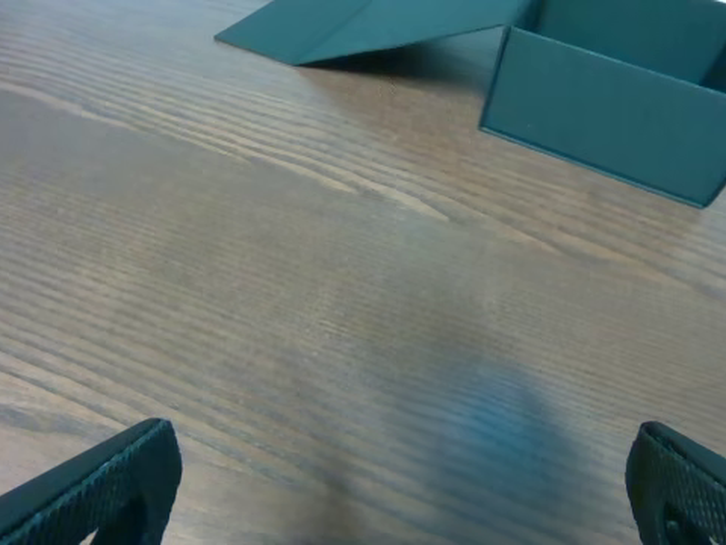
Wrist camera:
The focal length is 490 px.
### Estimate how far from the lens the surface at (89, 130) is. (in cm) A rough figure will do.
34

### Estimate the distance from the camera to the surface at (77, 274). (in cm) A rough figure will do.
26

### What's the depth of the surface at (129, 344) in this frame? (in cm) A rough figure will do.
24

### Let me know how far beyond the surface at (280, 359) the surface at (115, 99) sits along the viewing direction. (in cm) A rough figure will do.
12

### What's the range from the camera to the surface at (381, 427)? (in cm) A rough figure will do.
22

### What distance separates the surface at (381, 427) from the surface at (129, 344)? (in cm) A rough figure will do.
13

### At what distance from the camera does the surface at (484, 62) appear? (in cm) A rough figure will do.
46

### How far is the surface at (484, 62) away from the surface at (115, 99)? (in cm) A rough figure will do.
31

